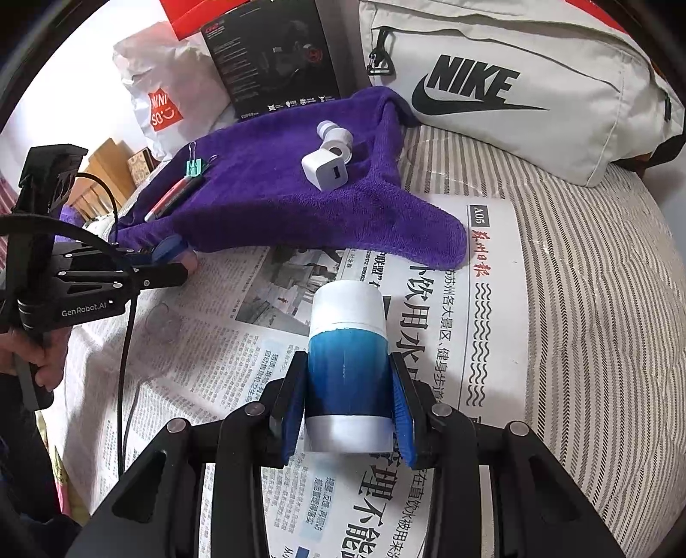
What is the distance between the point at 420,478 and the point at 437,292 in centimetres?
9.7

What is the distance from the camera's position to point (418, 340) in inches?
5.13

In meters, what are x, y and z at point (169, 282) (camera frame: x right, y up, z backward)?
(-0.140, 0.007, -0.171)

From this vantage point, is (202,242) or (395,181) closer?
(395,181)

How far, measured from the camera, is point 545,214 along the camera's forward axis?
0.522 ft

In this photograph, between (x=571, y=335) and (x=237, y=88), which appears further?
(x=237, y=88)

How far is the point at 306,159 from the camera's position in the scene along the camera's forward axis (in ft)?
0.643

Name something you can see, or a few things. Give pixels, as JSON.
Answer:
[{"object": "striped bed cover", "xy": [579, 279]}]

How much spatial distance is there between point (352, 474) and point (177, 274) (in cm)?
18.4

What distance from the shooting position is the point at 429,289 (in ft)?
0.470

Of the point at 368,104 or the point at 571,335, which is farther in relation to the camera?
the point at 368,104

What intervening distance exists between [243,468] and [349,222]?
138 millimetres

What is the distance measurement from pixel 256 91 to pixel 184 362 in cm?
44.1

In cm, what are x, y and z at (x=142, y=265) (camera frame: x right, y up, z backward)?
(-15.4, 2.0, -15.3)

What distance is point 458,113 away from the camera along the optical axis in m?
0.206

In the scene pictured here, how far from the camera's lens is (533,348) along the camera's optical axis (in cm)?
11.4

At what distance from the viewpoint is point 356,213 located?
0.151 meters

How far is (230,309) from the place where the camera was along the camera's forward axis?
0.168 metres
